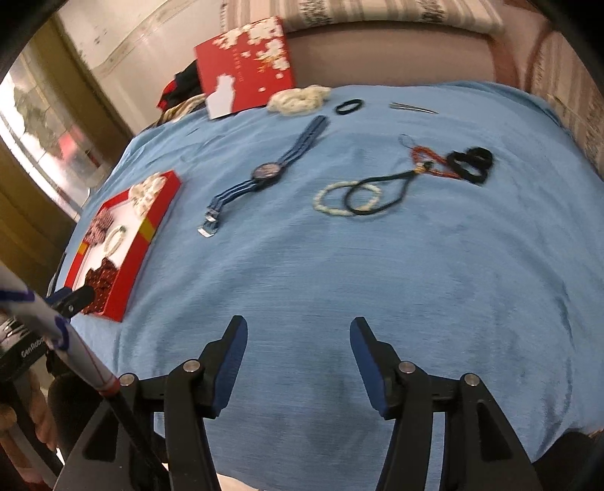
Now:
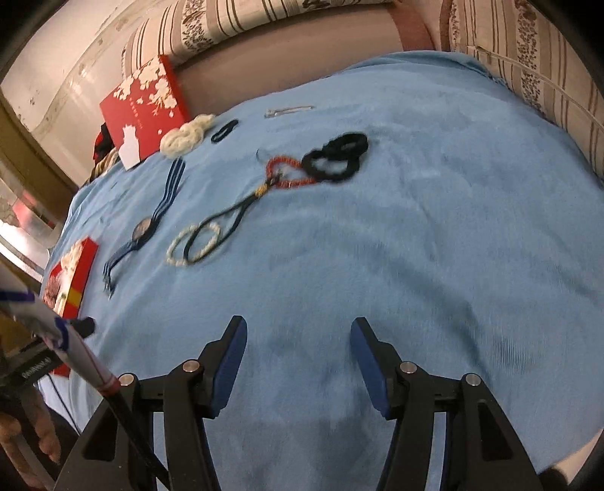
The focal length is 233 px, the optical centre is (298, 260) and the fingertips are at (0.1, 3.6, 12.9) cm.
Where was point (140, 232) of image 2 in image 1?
[264, 175]
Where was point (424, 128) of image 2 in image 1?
[527, 161]
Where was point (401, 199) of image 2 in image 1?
[521, 210]
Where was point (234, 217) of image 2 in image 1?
[398, 185]
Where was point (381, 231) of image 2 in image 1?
[518, 228]
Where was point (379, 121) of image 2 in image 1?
[497, 145]
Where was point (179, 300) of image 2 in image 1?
[344, 247]
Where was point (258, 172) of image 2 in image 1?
[403, 154]
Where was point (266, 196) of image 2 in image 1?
[419, 176]
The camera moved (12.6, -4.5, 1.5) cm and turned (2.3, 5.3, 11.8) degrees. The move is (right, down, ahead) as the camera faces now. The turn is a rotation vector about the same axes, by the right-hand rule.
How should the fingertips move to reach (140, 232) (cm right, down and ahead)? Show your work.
Same point in image 1: (264, 175)
Lens distortion: too large to triangulate
Depth ≈ 26.1 cm
Right of the camera ≈ -21.4 cm
Down from the camera ≈ -3.8 cm
Offset = (right, down, depth) - fingertips = (-21.4, -3.8, 26.1) - (0.1, 3.6, 12.9) = (-21.5, -7.4, 13.2) cm
Would the fingertips close on that exact spot? no
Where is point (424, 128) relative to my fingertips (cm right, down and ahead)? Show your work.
Same point in image 1: (527, 161)
Lens distortion: too large to triangulate
Depth ≈ 19.5 cm
Right of the camera ≈ 13.7 cm
Down from the camera ≈ -14.4 cm
Offset = (right, down, depth) - fingertips = (13.7, -14.4, 19.5) - (0.1, 3.6, 12.9) = (13.6, -18.0, 6.6) cm
Would the fingertips close on that exact spot? no
